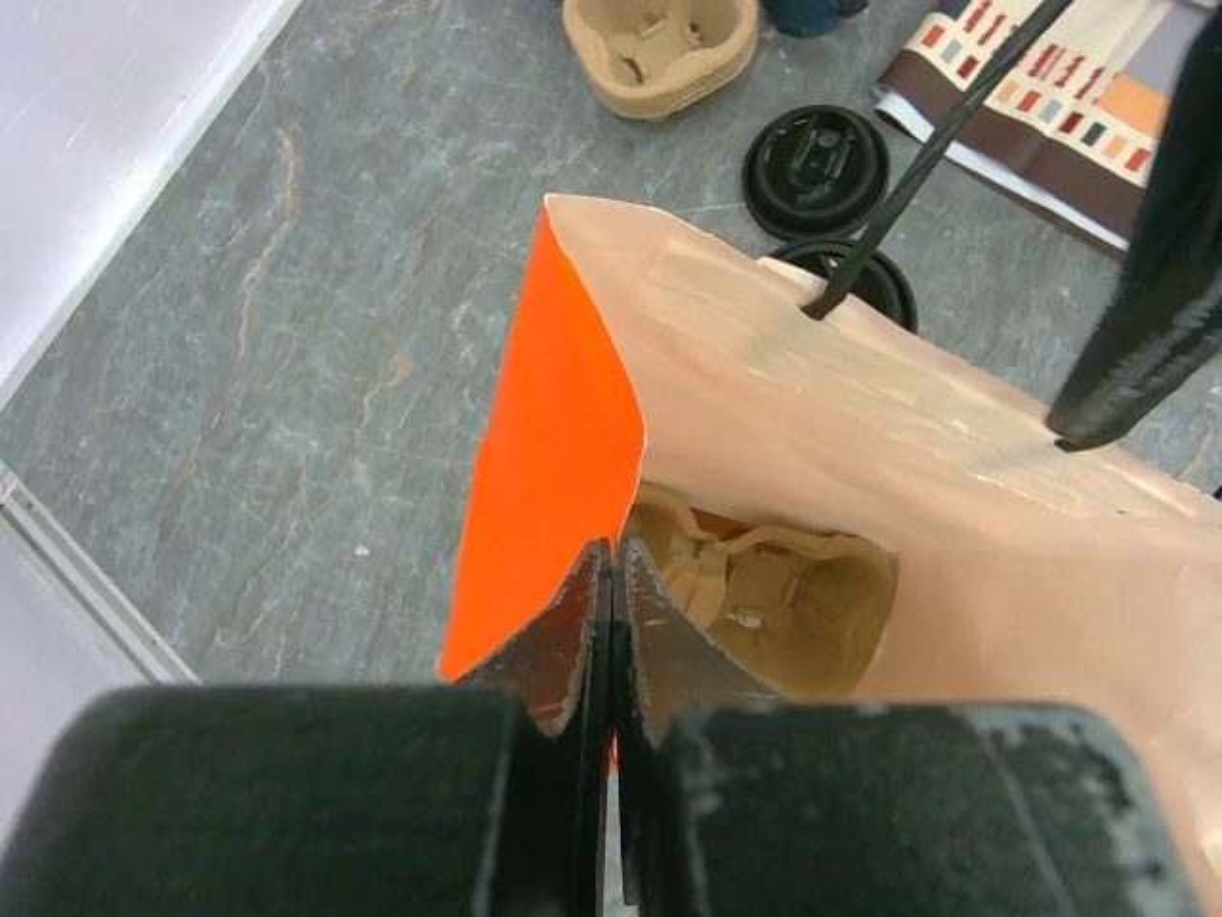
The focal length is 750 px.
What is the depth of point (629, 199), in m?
0.495
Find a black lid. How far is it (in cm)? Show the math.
Location: (816, 167)
Opposite edges: (743, 171), (888, 171)
Span in pixels = 888 - 743 = 145 px
Physical span ≈ 8.7 cm
Depth = focal length × physical span / span in pixels = 750 × 8.7 / 145 = 45.0 cm
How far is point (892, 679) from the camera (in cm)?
36.3
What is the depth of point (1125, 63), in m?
0.432
